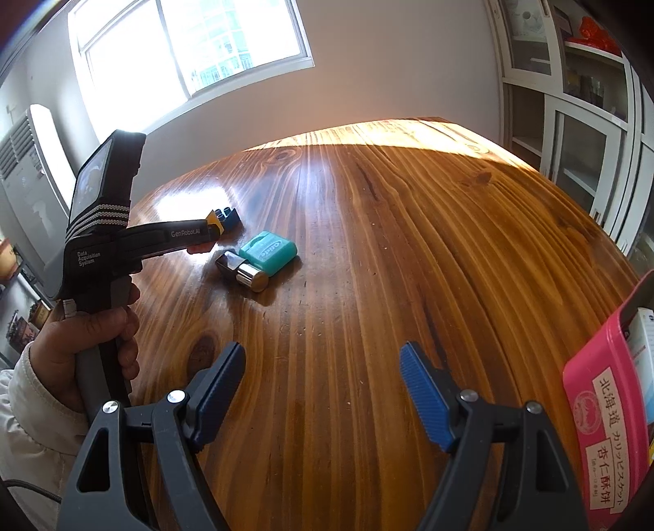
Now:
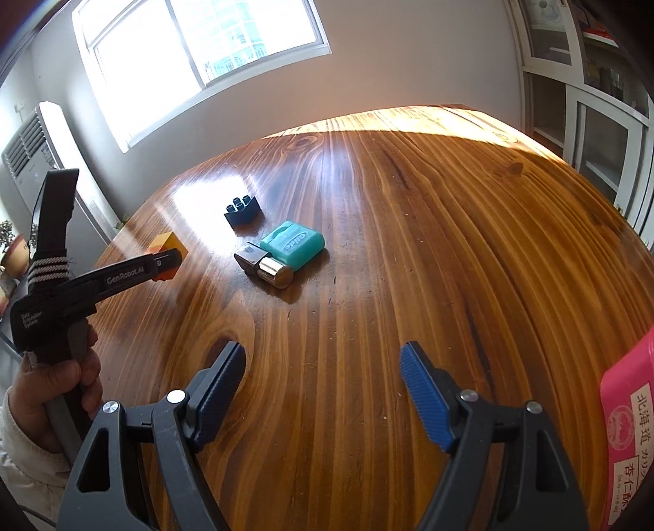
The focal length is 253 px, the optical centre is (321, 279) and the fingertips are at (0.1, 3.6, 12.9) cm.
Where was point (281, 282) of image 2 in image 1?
[257, 286]
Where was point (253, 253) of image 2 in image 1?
[232, 260]
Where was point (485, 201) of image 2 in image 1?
[450, 210]
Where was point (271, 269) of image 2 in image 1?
[248, 274]
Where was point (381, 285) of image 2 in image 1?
[346, 288]
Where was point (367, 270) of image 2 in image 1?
[335, 274]
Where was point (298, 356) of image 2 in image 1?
[271, 351]
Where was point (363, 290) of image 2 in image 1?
[330, 292]
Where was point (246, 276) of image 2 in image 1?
[225, 281]
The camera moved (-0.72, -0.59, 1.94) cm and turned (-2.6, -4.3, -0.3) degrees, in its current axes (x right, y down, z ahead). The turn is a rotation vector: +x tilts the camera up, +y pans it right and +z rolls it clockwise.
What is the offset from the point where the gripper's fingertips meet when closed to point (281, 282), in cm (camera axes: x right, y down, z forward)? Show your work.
Match in image 1: (257, 286)
Lens distortion: small
Without the rotation = (257, 286) rotated by (2.6, 4.3, 0.3) degrees = (277, 274)
Parallax in y = 274 - 282 = -8 px, too small to triangulate
Depth by eye ≈ 18.4 cm
Right of the camera = (x - centre x) × depth / focal length = (281 - 321) × 18.4 / 253 = -2.9 cm
Down from the camera = (y - centre y) × depth / focal length = (282 - 279) × 18.4 / 253 = 0.2 cm
Offset = (right, down, depth) - fingertips = (-2.9, 0.2, 18.4) - (0.1, 3.6, 12.9) = (-3.0, -3.4, 5.5) cm
Would closing now pinch that exact spot? no
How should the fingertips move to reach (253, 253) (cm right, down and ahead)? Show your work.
Match in image 1: (232, 260)
Lens distortion: small
Without the rotation = (232, 260) rotated by (2.6, 4.3, 0.3) degrees = (253, 249)
Parallax in y = 249 - 253 = -4 px, too small to triangulate
Depth by eye ≈ 20.1 cm
Right of the camera ≈ -5.6 cm
Down from the camera ≈ -2.1 cm
Offset = (right, down, depth) - fingertips = (-5.6, -2.1, 20.1) - (0.1, 3.6, 12.9) = (-5.7, -5.7, 7.2) cm
Would closing now pinch that exact spot? no
